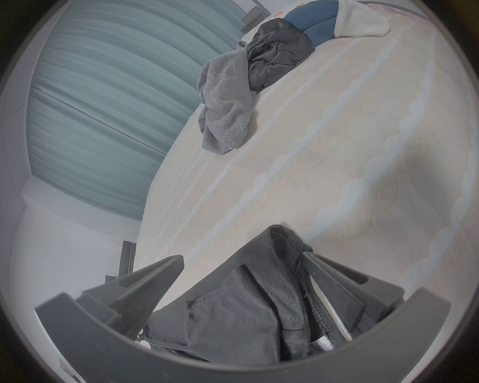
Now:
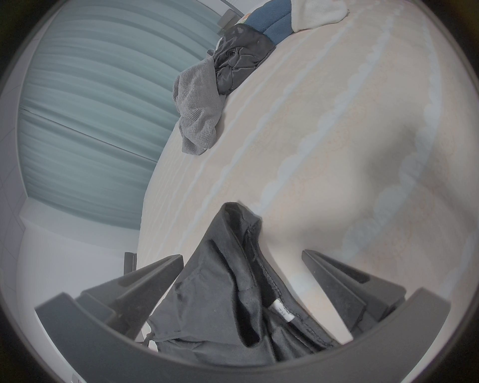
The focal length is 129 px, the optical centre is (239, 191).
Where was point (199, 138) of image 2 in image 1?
[228, 135]
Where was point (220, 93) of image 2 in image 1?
[251, 89]
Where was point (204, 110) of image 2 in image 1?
[237, 104]
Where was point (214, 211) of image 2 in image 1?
[244, 227]
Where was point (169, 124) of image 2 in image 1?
[182, 116]
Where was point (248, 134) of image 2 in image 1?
[294, 140]
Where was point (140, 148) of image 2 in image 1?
[150, 139]
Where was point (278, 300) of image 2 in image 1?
[324, 337]
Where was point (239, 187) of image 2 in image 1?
[283, 204]
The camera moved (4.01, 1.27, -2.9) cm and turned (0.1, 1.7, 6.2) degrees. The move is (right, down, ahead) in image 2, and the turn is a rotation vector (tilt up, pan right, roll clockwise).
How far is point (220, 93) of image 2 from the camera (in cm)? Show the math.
Same point in image 1: (251, 89)
Lens distortion: too large to triangulate
Depth by eye ≈ 26.1 cm
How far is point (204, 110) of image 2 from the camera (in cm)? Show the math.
Same point in image 1: (237, 104)
Lens distortion: too large to triangulate
Depth by eye ≈ 20.8 cm
